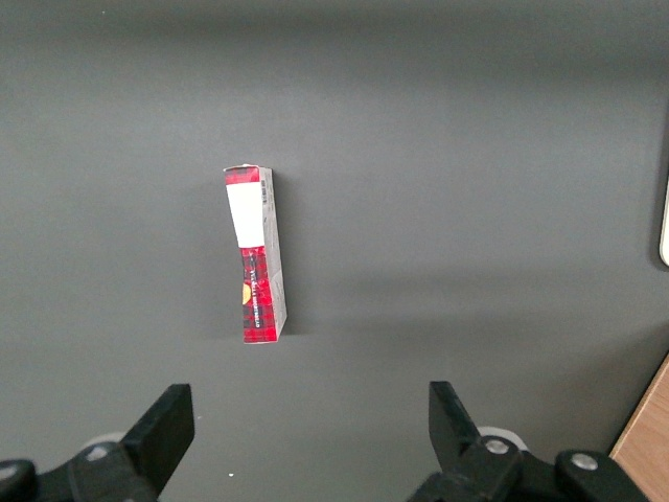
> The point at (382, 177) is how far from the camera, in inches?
20.2 inches.
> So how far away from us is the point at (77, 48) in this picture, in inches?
19.0 inches.
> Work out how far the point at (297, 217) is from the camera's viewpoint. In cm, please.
52.4 centimeters.
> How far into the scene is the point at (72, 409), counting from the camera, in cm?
58.5 centimeters.
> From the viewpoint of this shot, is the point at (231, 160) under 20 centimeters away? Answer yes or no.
No.
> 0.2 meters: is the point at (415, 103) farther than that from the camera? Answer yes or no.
Yes.
